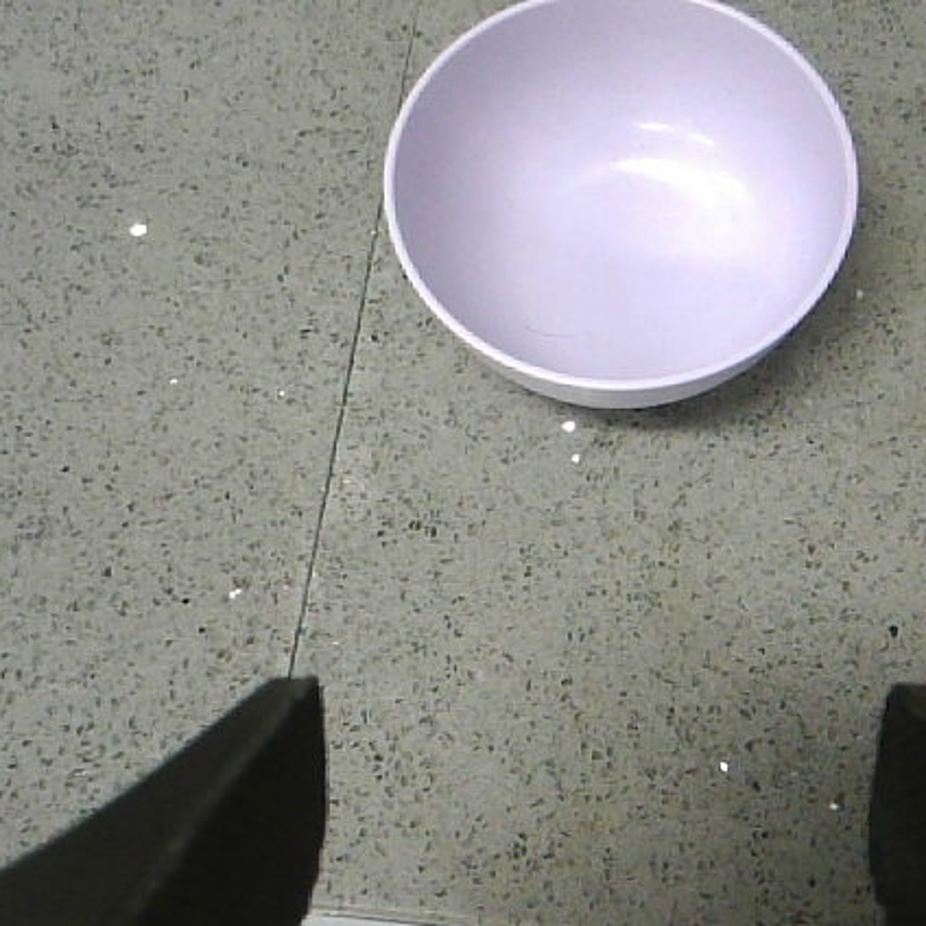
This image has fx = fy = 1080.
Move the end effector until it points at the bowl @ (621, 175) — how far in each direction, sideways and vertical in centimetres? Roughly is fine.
Right: 1 cm; up: 4 cm.
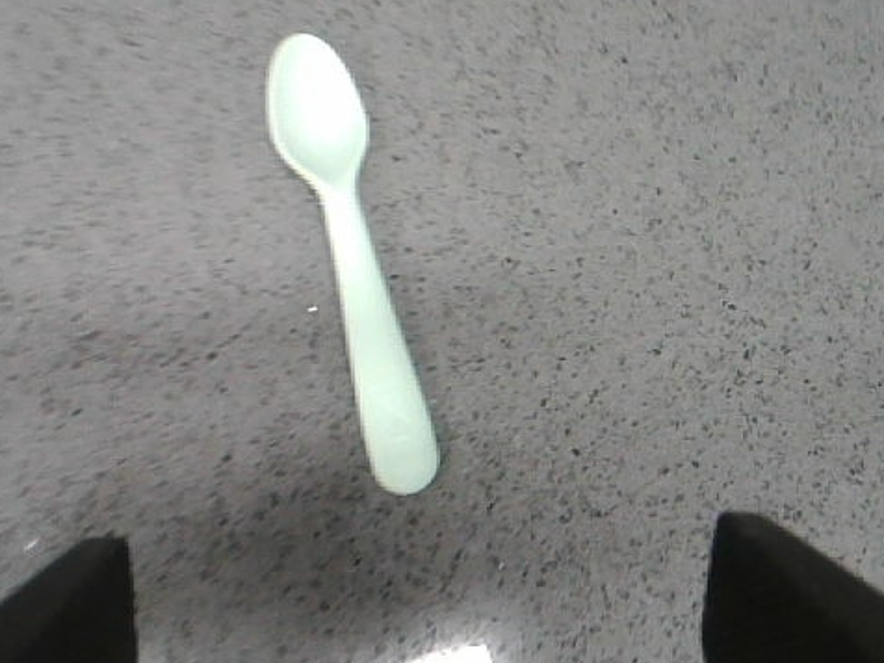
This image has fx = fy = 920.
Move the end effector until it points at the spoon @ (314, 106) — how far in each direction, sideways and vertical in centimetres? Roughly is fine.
Left: 3 cm; up: 3 cm.
